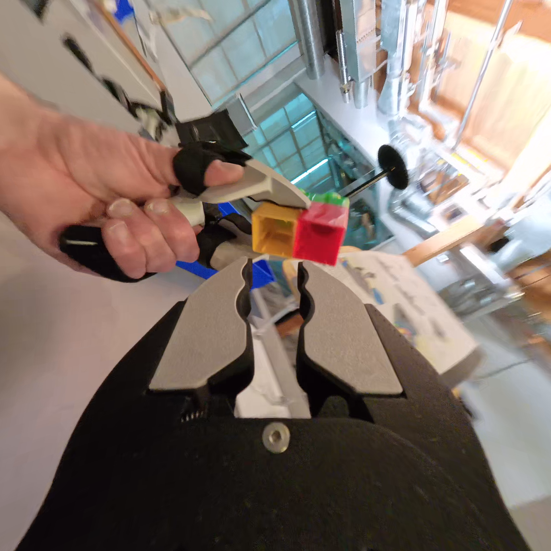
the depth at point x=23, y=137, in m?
0.131 metres.
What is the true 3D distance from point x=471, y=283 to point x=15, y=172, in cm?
386.1 centimetres.
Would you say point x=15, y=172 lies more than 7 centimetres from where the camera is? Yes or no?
Yes.
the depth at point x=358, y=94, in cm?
349.2 centimetres.
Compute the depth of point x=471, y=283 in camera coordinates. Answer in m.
2.943 metres.
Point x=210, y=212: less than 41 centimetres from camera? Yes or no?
Yes.
